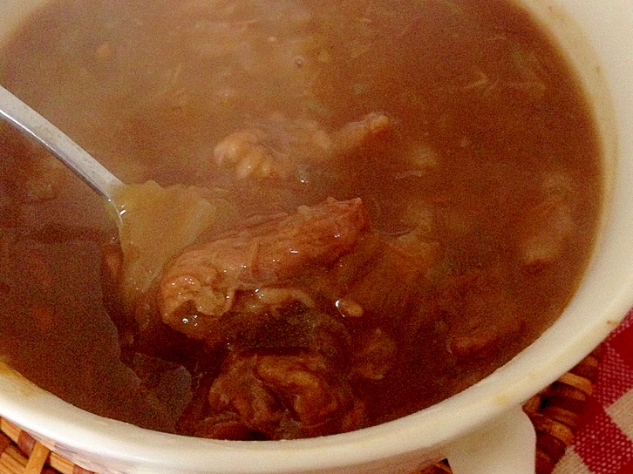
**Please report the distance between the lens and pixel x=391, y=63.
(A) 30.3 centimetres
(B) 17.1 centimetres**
A

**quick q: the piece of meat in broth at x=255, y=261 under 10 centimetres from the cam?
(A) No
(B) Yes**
A

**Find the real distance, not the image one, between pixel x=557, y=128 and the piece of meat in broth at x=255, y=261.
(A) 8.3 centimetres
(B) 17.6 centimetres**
A

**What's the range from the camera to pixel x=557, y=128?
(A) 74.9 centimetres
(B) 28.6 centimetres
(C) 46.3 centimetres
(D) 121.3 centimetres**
B

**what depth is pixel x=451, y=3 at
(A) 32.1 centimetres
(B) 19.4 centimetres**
A

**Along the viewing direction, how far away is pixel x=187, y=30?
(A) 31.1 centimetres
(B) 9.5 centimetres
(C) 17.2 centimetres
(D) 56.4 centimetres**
A

